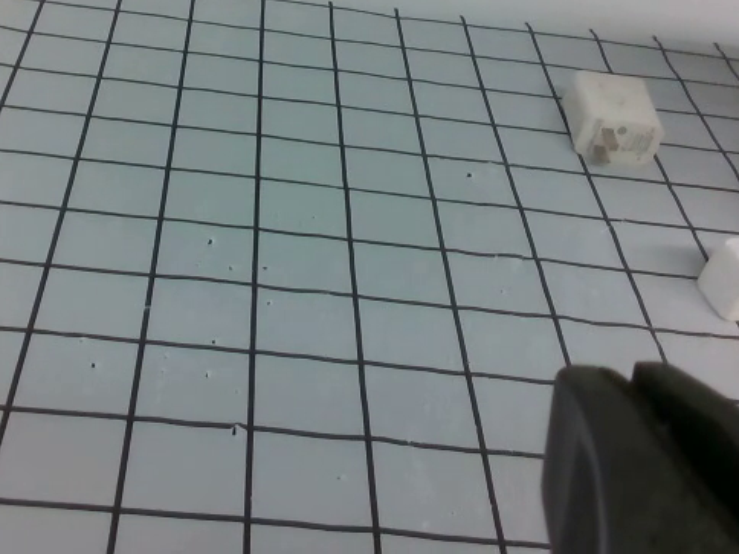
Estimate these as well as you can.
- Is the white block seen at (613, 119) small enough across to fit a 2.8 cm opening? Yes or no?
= no
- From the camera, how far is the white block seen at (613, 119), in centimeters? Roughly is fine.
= 57
